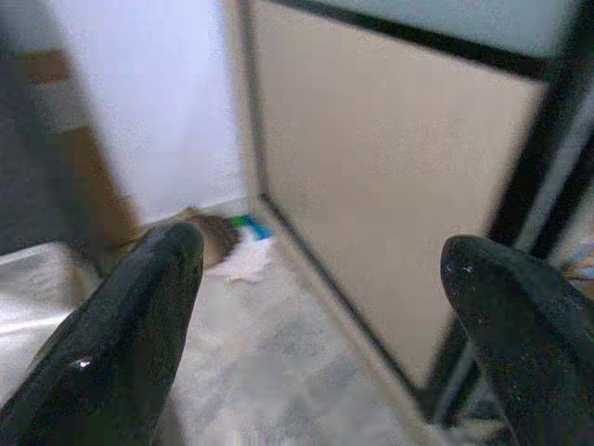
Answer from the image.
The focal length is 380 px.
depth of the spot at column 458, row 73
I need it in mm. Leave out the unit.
423
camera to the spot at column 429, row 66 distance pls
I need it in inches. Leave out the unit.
18.0
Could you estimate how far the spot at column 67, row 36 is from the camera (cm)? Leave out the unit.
85.5
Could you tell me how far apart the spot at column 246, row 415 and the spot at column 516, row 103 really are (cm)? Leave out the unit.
77.3
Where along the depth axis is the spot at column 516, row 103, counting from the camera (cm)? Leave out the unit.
37.4
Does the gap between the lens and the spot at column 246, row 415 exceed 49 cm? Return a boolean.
True
